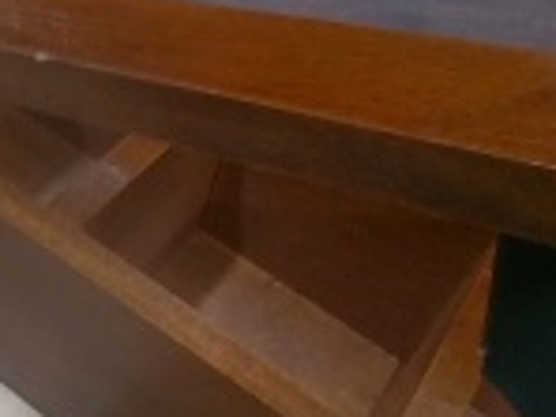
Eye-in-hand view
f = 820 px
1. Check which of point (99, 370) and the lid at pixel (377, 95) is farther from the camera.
Point (99, 370) is further away.
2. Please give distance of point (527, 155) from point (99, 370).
Around 8.6 centimetres, point to point.
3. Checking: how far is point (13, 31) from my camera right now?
I'd say 10.6 centimetres.
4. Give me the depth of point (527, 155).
That's 8.0 centimetres.
